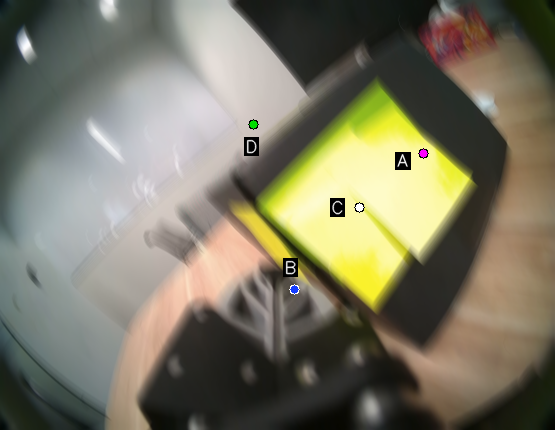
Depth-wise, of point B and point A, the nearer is point B.
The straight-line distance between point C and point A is 0.064 m.
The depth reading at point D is 2.521 m.
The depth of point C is 0.114 m.
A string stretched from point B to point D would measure 2.683 m.
